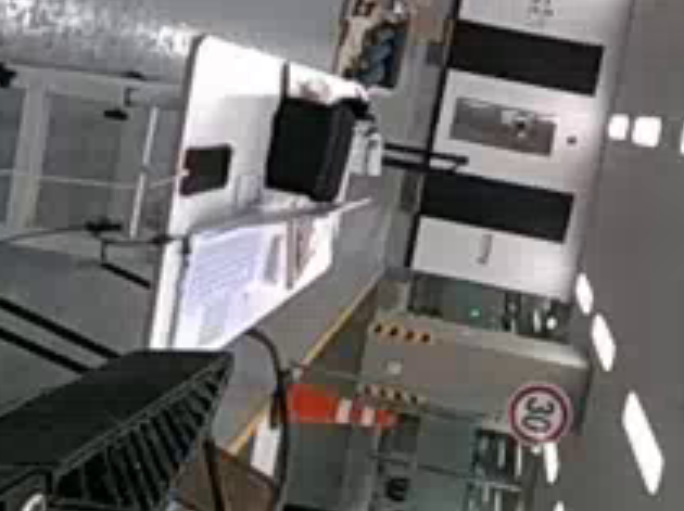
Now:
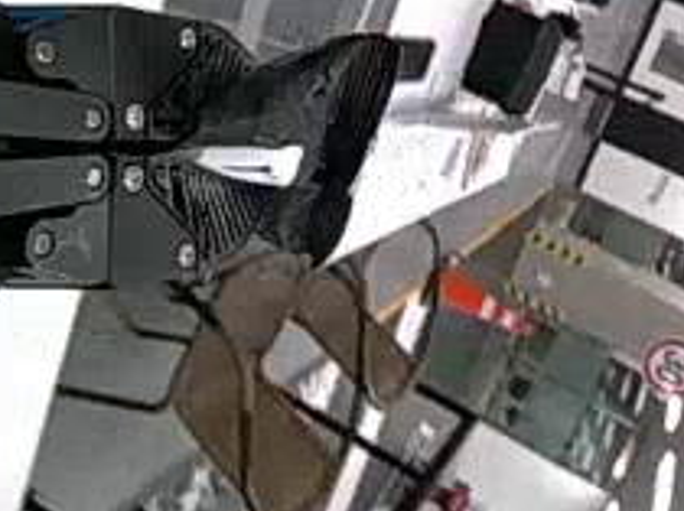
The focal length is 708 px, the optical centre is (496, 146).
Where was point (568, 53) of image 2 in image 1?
[363, 134]
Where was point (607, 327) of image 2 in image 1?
[467, 397]
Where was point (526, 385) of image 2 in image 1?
[402, 484]
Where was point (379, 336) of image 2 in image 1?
[235, 470]
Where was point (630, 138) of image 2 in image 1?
[447, 206]
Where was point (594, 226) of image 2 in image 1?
[432, 301]
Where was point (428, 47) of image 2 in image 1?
[224, 153]
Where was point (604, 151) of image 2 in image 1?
[425, 225]
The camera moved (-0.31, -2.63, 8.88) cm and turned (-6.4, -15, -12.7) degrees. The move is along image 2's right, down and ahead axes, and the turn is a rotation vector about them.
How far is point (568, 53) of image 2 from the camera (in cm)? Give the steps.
In image 1: (363, 134)
Lens distortion: small
Without the rotation = (363, 134) rotated by (6.4, 15, 12.7) degrees = (563, 47)
Disparity in y = 47 − 53 = -6 px, too small to triangulate
Depth ≈ 165.7 cm
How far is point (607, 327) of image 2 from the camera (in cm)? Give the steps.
In image 1: (467, 397)
Lens distortion: small
Without the rotation = (467, 397) rotated by (6.4, 15, 12.7) degrees = (606, 322)
Disparity in y = 322 − 327 = -5 px, too small to triangulate
Depth ≈ 789.2 cm
